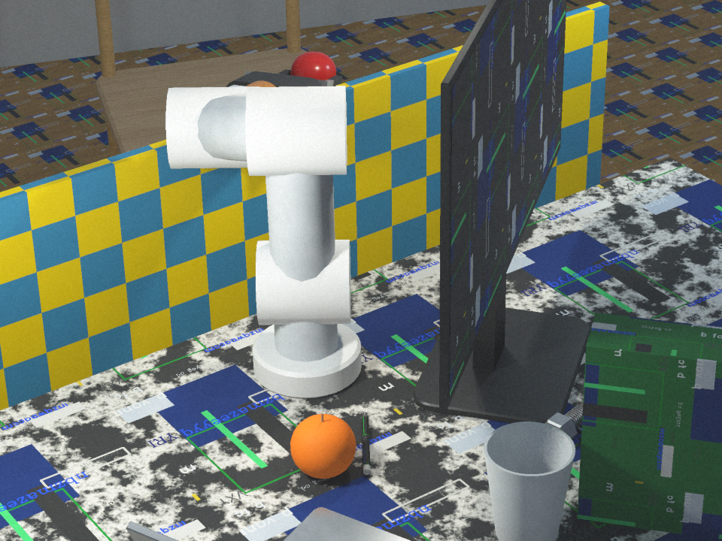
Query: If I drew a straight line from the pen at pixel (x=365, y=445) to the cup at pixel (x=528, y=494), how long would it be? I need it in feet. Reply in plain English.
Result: Straight line: 0.8 ft.
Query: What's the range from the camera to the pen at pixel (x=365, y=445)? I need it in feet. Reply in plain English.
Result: Maybe 6.8 ft.
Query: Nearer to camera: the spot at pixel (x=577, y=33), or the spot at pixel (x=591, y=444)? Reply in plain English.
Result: The spot at pixel (x=591, y=444) is closer.
